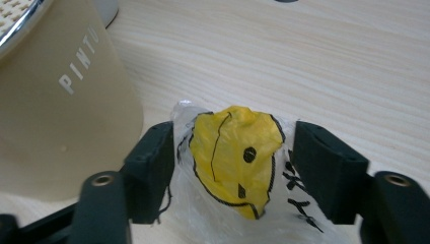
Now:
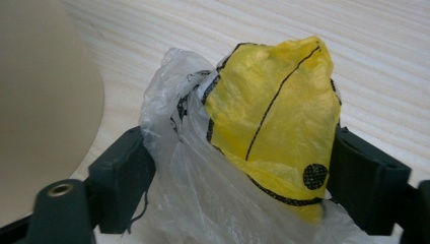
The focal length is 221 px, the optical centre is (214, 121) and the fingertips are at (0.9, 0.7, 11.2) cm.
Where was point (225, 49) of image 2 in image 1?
[221, 84]
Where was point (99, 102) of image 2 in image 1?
[140, 120]
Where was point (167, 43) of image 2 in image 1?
[183, 81]
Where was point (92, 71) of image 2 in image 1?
[137, 101]
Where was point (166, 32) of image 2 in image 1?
[182, 74]
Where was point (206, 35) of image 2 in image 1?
[208, 75]
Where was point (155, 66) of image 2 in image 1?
[175, 98]
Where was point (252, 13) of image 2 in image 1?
[240, 58]
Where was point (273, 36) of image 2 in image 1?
[254, 73]
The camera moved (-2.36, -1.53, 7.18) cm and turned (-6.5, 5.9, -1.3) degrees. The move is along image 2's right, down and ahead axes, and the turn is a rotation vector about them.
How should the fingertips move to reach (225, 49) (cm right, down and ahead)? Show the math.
In image 1: (221, 84)
Lens distortion: small
Without the rotation = (221, 84) rotated by (6.5, -5.9, 1.3) degrees = (199, 57)
Shift in x = 199 − 225 = -26 px
Pixels from centre = 199 − 214 = -15 px
Depth = (focal length × move right − pixels from centre × move ahead) / shift = (221 × (-2.36) − (-15) × 7.18) / (-26) = (-521.56 − (-107.7)) / (-26) = -413.86 / (-26) = 15.9 cm
Right of the camera = (x − centre x) × depth / focal length = (225 − 214) × 15.9 / 221 = 0.8 cm
Down from the camera = (y − centre y) × depth / focal length = (49 − 121) × 15.9 / 221 = -5.2 cm
From the fingertips = (right, down, depth) − fingertips = (0.8, -5.2, 15.9) − (0.9, 0.7, 11.2) = (-0.1, -5.9, 4.7) cm
Between the fingers? no
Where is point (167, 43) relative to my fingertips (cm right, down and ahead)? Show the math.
In image 1: (183, 81)
Lens distortion: small
Without the rotation = (183, 81) rotated by (6.5, -5.9, 1.3) degrees = (159, 52)
Shift in y = 52 − 43 = 9 px, too small to triangulate
Depth ≈ 15.8 cm
Right of the camera = (x − centre x) × depth / focal length = (167 − 214) × 15.8 / 221 = -3.4 cm
Down from the camera = (y − centre y) × depth / focal length = (43 − 121) × 15.8 / 221 = -5.6 cm
From the fingertips = (right, down, depth) − fingertips = (-3.4, -5.6, 15.8) − (0.9, 0.7, 11.2) = (-4.3, -6.3, 4.6) cm
Between the fingers? no
